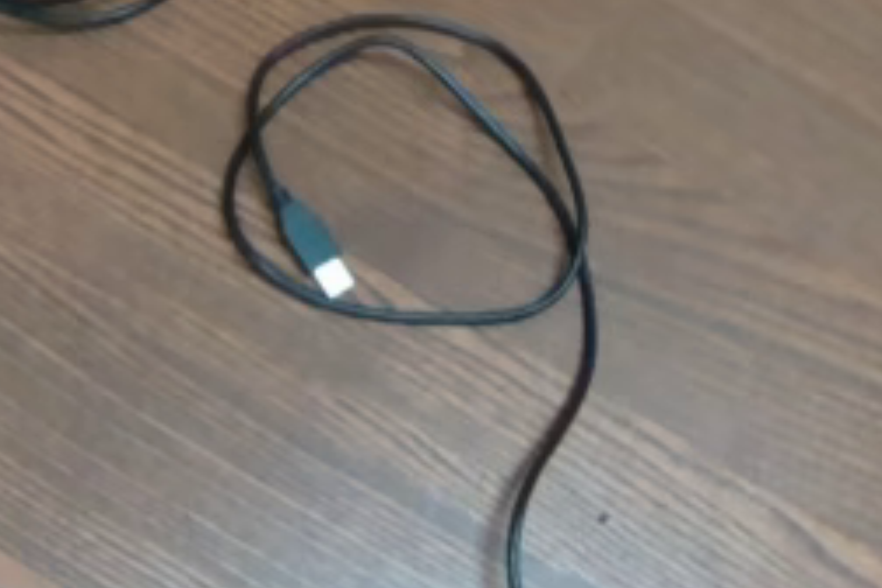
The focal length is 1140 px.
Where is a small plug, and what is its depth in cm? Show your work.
Position in the image: (309, 243)
Opposite edges: (281, 194), (342, 296)
Size in pixels = sqrt((342 - 281)^2 + (296 - 194)^2) = 119 px
True size: about 4.8 cm
Distance from the camera = focal length * true size / size in pixels = 1140 * 4.8 / 119 = 46.0 cm
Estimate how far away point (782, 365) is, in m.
0.500
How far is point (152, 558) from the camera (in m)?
0.394
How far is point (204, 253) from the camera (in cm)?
44.7
